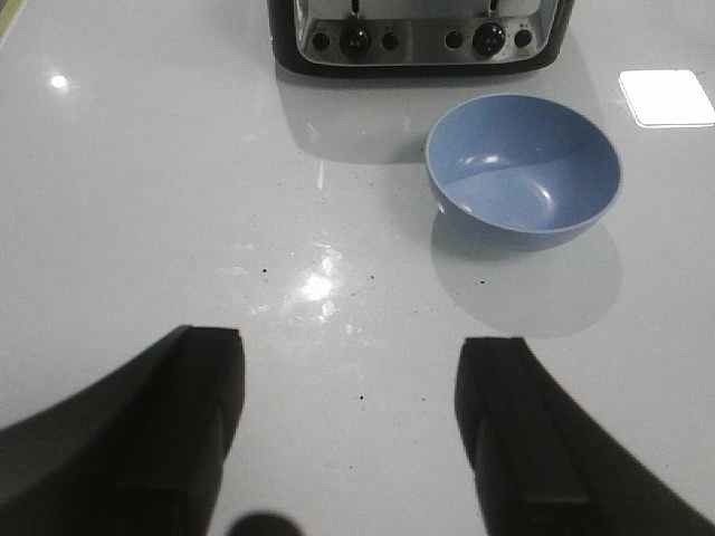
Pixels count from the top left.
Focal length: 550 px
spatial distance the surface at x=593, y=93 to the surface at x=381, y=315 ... 30.8 cm
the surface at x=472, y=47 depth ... 48.3 cm
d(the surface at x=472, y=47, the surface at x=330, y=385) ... 31.8 cm
